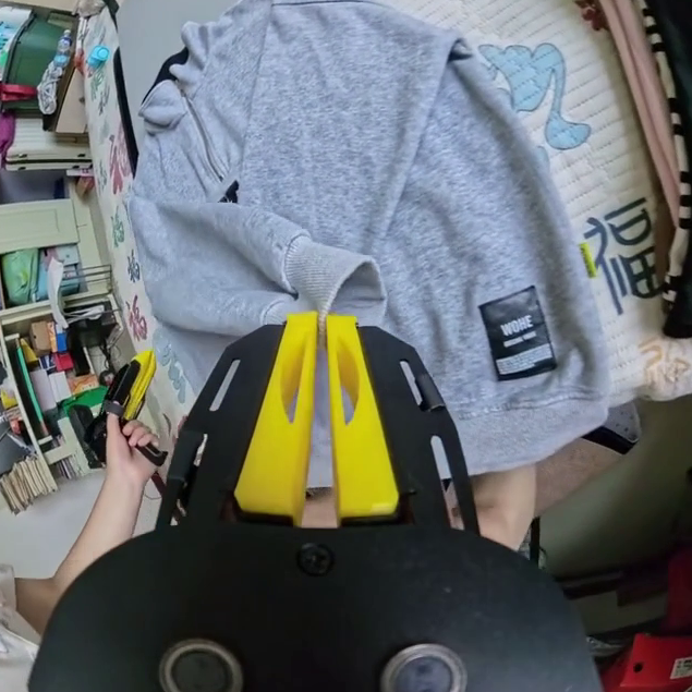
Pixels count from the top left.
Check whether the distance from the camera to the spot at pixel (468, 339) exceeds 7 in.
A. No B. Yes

B. Yes

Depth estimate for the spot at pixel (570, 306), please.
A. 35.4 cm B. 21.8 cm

B. 21.8 cm

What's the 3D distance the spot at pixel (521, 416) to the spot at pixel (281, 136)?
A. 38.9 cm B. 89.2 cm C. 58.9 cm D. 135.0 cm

A. 38.9 cm

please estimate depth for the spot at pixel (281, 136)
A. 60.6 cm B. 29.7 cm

B. 29.7 cm

